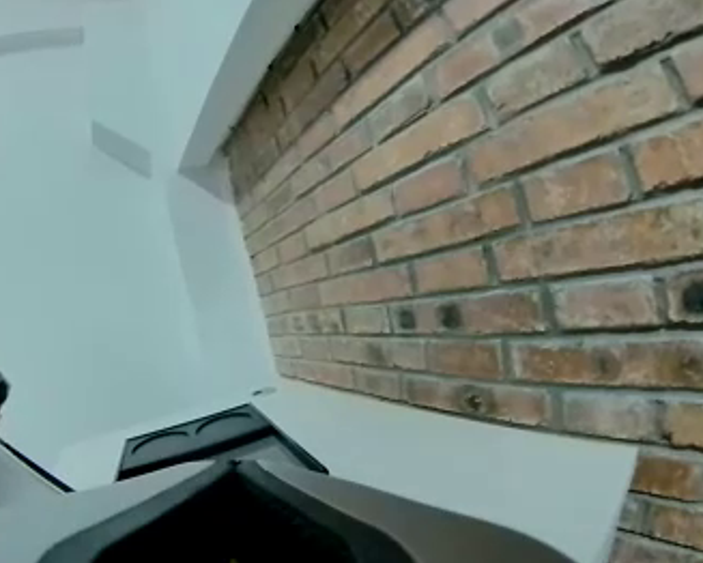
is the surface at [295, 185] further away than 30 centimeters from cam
Yep.

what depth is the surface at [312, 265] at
68 centimeters.

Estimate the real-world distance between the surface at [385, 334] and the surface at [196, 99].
62 centimeters.

